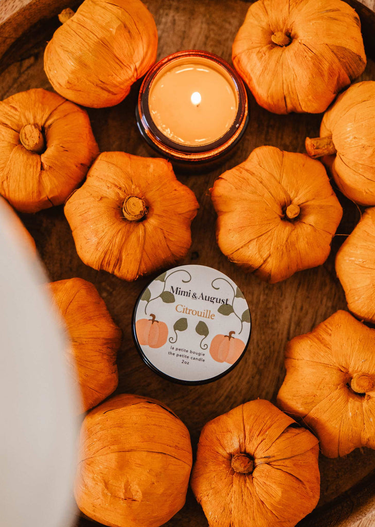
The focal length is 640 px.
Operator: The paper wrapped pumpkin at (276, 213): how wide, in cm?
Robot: 5.8
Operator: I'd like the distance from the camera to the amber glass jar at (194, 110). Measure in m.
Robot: 0.302
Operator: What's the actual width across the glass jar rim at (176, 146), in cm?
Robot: 5.0
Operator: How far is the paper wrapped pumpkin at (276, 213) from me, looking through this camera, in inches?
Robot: 11.0
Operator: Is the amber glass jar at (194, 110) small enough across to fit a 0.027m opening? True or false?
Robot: False
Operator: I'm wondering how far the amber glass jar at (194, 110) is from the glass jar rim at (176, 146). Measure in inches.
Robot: 0.9
